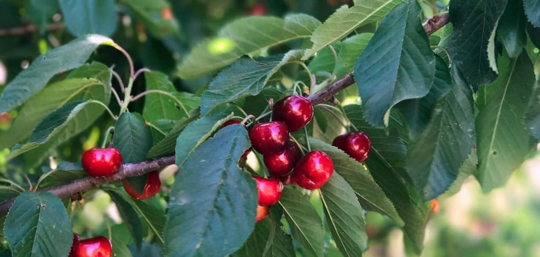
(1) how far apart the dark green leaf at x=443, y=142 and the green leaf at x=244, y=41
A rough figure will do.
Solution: 6 inches
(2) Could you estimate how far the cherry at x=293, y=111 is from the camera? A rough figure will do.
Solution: 17 inches
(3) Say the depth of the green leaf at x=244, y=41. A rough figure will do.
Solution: 20 inches
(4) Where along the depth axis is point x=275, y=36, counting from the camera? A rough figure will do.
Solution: 20 inches
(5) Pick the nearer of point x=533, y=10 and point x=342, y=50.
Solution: point x=533, y=10
